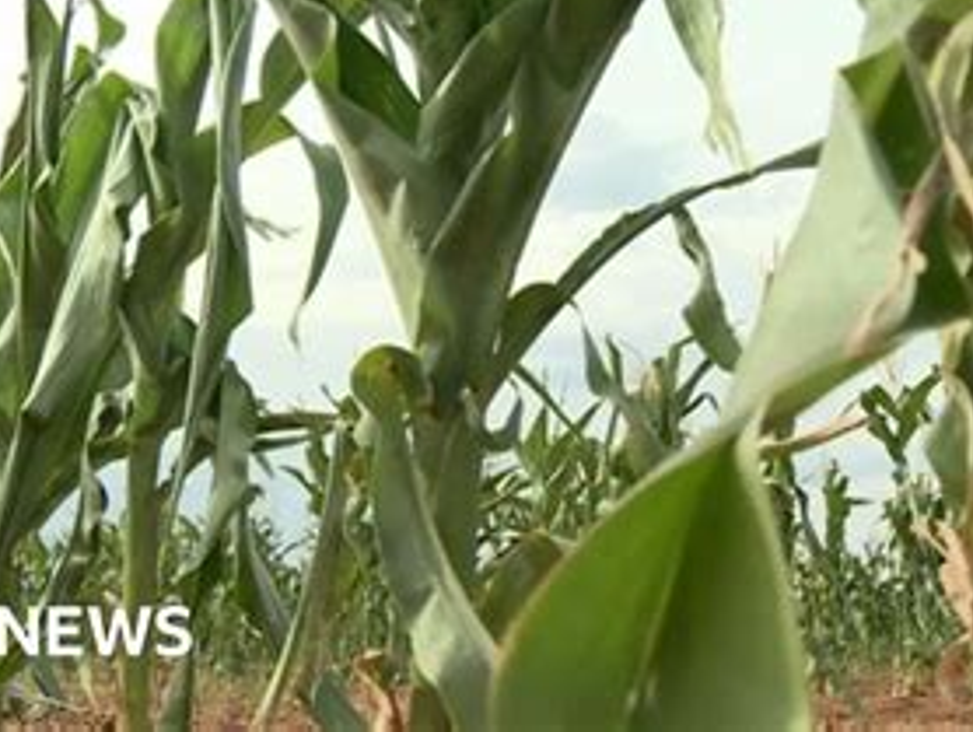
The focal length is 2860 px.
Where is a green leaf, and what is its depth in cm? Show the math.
Pixel: (827, 285)
Edges: (771, 425), (901, 57)
Span in the image = √((901 − 771)² + (425 − 57)²) = 390 px
Actual span ≈ 20.1 cm
Depth = focal length × actual span / span in the image = 2860 × 20.1 / 390 = 147.4 cm
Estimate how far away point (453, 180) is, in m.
2.150
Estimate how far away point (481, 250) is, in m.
2.111
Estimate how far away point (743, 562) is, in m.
1.481
